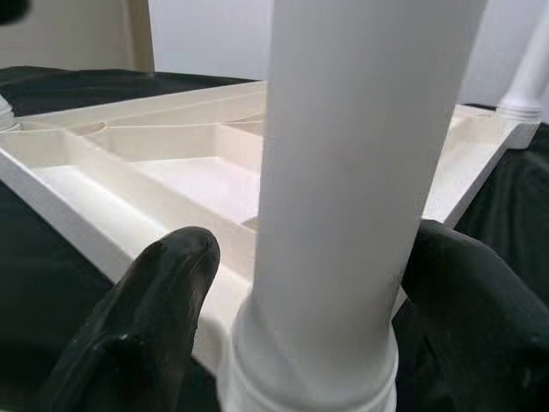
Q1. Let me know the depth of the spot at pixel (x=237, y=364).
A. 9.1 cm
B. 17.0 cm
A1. A

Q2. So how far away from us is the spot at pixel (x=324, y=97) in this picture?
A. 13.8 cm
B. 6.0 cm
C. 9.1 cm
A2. B

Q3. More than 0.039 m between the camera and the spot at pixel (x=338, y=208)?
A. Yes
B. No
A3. A

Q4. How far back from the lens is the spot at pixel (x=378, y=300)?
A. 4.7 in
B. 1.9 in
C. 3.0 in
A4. C

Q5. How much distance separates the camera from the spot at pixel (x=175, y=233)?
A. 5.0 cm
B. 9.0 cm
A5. B

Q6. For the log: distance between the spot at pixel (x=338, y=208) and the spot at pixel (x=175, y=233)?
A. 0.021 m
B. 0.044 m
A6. B

